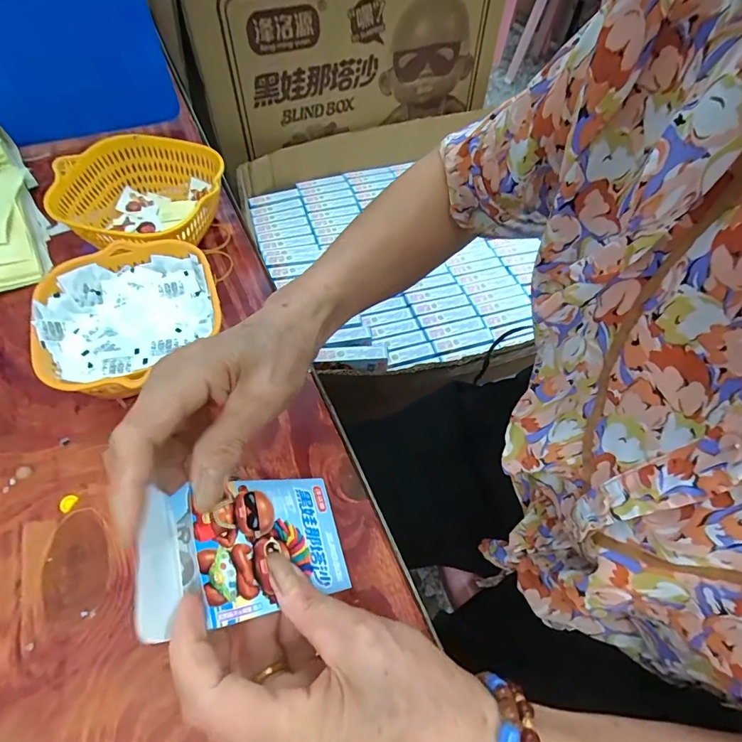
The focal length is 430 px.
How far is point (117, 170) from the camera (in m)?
0.41
